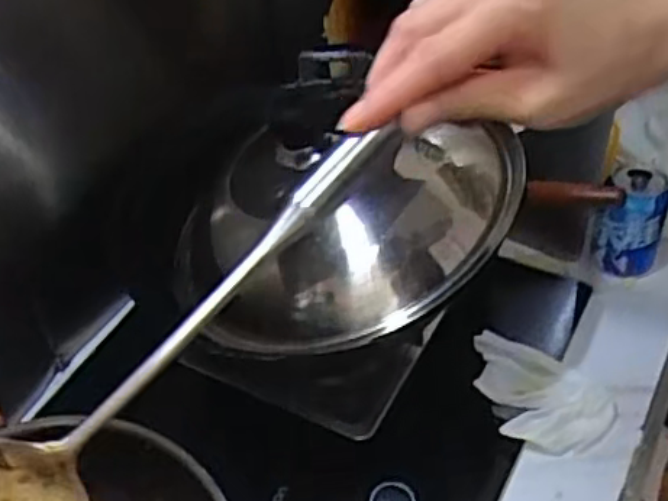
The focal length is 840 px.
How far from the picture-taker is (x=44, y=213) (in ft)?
2.574

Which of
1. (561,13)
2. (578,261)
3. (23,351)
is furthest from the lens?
(578,261)

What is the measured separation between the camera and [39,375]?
85.4cm

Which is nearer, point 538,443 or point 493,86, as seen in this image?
point 493,86

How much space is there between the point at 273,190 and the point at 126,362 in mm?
237

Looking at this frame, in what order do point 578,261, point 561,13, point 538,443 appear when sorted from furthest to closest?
1. point 578,261
2. point 538,443
3. point 561,13

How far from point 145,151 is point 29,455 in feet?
1.668

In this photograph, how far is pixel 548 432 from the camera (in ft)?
2.496

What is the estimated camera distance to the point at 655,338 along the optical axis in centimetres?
86.4

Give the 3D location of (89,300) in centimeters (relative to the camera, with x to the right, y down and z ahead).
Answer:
(-24.4, 5.0, 83.6)

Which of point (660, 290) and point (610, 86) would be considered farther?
point (660, 290)

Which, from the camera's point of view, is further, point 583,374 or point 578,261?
point 578,261

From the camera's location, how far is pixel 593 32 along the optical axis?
35.1 centimetres

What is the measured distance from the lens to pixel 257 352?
66.6 cm

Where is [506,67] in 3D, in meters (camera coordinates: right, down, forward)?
(0.073, -0.077, 0.356)

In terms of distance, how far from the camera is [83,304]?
2.749 ft

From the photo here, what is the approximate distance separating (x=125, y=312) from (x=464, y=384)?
1.233 feet

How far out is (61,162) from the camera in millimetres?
783

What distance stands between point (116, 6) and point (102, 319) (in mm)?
338

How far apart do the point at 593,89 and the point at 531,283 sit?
0.589 meters

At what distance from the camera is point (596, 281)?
92.2 cm

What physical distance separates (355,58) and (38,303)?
415mm

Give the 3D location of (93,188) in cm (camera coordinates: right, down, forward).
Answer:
(-23.0, -5.9, 80.3)
